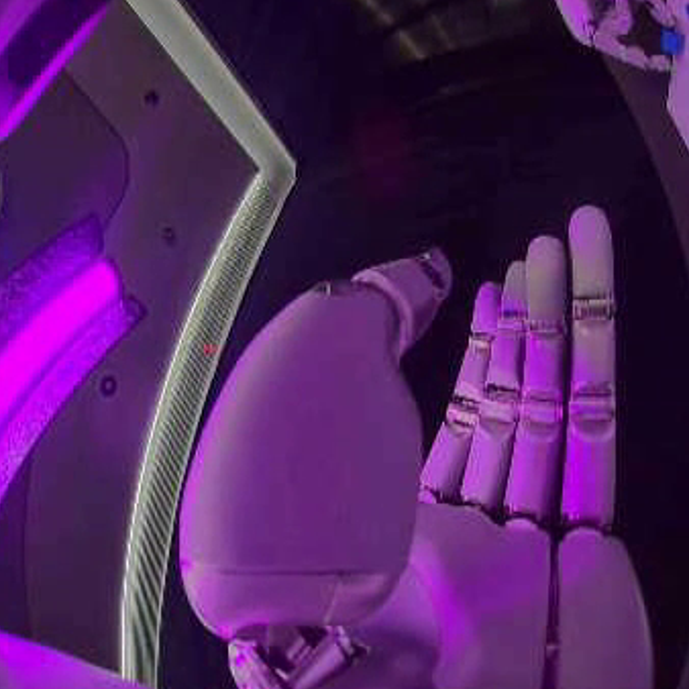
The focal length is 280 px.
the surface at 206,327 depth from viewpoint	4.8ft.
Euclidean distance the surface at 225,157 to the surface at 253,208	1.1ft.
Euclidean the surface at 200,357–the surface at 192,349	0.2ft.
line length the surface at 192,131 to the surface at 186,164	0.6ft.
